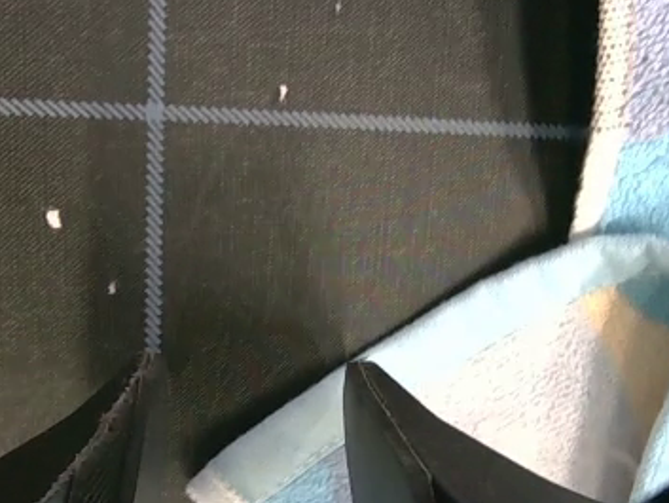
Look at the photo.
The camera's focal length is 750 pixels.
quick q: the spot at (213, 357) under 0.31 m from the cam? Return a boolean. true
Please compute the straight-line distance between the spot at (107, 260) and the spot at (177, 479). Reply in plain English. 0.050 m
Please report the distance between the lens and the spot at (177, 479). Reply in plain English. The camera is 0.155 m from the spot at (177, 479).
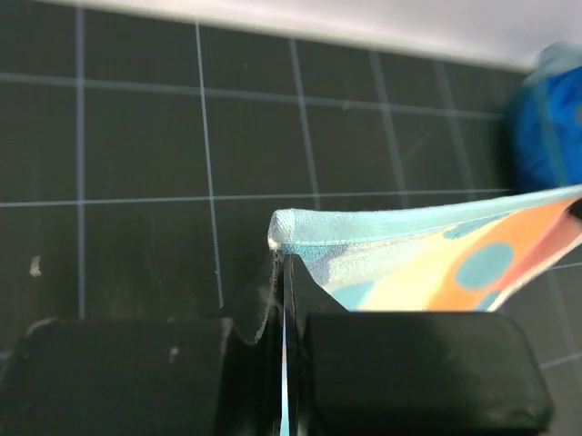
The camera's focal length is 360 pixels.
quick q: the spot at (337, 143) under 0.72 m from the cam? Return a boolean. true
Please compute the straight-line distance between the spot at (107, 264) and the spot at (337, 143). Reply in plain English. 0.260 m
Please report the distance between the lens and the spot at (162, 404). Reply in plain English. The camera is 0.029 m from the spot at (162, 404).
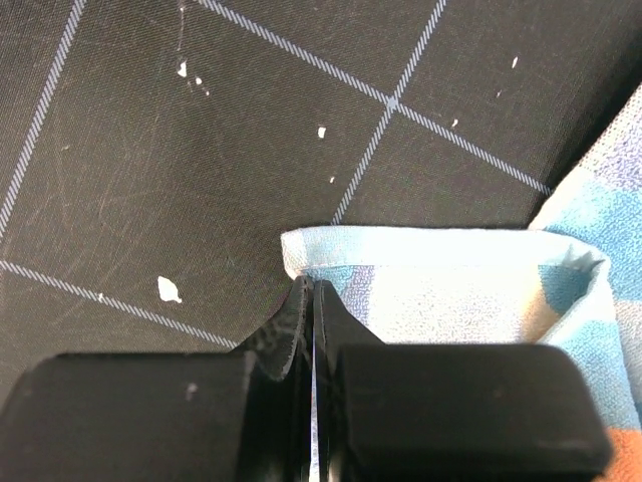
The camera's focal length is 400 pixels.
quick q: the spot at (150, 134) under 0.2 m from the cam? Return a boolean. true
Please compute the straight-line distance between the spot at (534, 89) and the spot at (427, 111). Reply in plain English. 0.044 m
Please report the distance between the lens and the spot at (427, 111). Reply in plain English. The camera is 0.145 m from the spot at (427, 111).
